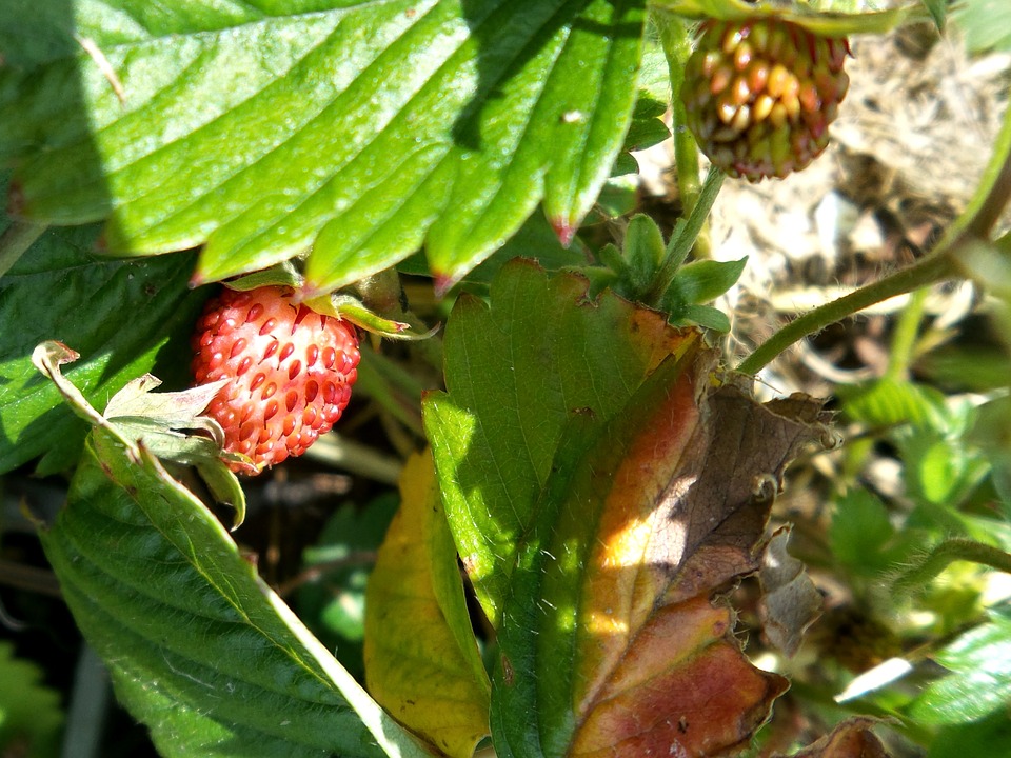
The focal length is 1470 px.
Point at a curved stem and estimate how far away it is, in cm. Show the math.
Location: (848, 306)
Endpoints: (735, 368), (948, 258)
Size in pixels = sqrt((948 - 735)^2 + (368 - 258)^2) = 240 px
Actual size: about 1.8 cm
Distance from the camera = focal length * actual size / size in pixels = 1470 * 1.8 / 240 = 11.0 cm
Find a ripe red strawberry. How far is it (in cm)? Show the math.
Location: (273, 373)
Endpoints: (250, 291), (297, 455)
Size in pixels = sqrt((297 - 250)^2 + (455 - 291)^2) = 171 px
Actual size: about 1.4 cm
Distance from the camera = focal length * actual size / size in pixels = 1470 * 1.4 / 171 = 12.0 cm
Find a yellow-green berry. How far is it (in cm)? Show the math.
Location: (764, 95)
Endpoints: (704, 153), (841, 37)
Size in pixels = sqrt((841 - 704)^2 + (153 - 37)^2) = 180 px
Actual size: about 1.2 cm
Distance from the camera = focal length * actual size / size in pixels = 1470 * 1.2 / 180 = 9.8 cm
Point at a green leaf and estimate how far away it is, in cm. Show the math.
Location: (198, 624)
Endpoints: (68, 493), (328, 754)
Size in pixels = sqrt((328 - 68)^2 + (754 - 493)^2) = 368 px
Actual size: about 3.0 cm
Distance from the camera = focal length * actual size / size in pixels = 1470 * 3.0 / 368 = 12.0 cm
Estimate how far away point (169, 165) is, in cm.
10.6
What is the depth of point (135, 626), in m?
0.122
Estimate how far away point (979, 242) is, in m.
0.097
